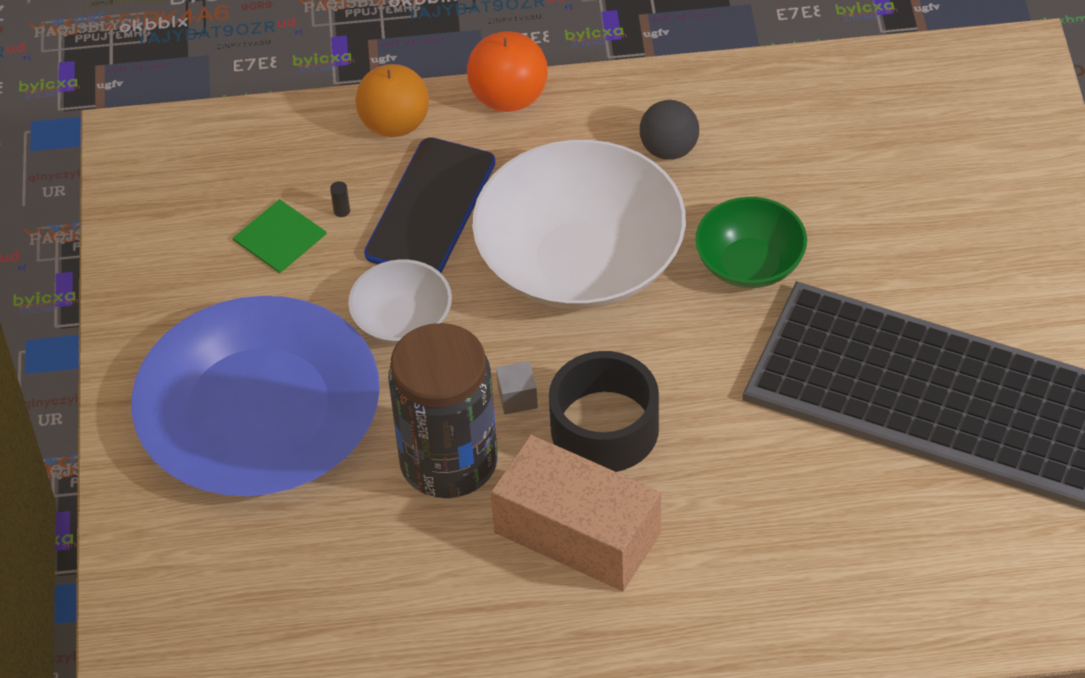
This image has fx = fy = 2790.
- the box located at (576, 512) camera range: 2.21 m
- distance camera to the point at (593, 306): 2.36 m
- lens-to-keyboard located at (926, 391) distance: 2.33 m
- sensor-to-jar located at (443, 410) distance: 2.20 m
- the point at (372, 519) depth (from camera): 2.29 m
- the point at (593, 306) → the jar located at (443, 410) length: 0.22 m
- the box located at (576, 512) / the keyboard located at (926, 391) distance: 0.33 m
- the point at (335, 486) z-depth: 2.31 m
